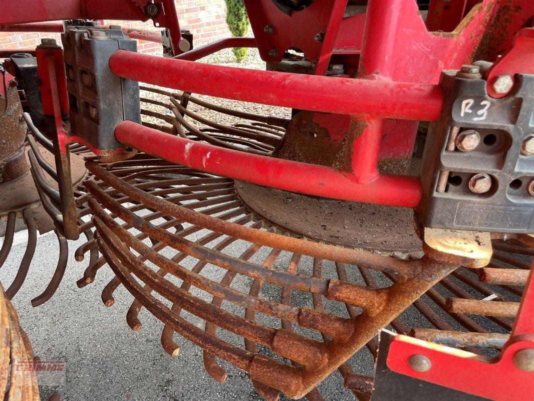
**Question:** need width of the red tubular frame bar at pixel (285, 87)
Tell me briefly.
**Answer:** Roughly 0.07 meters.

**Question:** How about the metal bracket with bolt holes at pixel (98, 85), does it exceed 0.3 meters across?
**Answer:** no

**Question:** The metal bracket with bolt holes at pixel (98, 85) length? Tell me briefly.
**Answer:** Looks like 0.33 meters.

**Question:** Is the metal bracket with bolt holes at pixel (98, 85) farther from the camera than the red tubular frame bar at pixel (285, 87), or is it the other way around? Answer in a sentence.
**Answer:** The metal bracket with bolt holes is further away.

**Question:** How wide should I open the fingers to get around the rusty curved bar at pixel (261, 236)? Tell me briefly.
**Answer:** Around 0.03 meters, I'd say.

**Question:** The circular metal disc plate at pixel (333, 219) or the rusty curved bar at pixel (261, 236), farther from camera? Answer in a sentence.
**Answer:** The circular metal disc plate is further.

